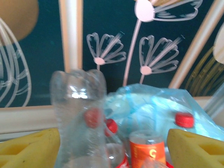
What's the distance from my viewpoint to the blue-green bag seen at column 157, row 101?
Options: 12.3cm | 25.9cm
25.9cm
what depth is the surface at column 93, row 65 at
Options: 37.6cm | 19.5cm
37.6cm
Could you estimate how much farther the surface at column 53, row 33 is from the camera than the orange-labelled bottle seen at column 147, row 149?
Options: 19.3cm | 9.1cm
9.1cm
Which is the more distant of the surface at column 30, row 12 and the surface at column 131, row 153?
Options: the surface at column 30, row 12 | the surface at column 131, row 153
the surface at column 30, row 12
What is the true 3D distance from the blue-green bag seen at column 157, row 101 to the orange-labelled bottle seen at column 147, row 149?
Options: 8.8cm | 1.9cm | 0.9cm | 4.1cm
8.8cm
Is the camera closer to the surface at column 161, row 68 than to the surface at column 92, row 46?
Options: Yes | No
No
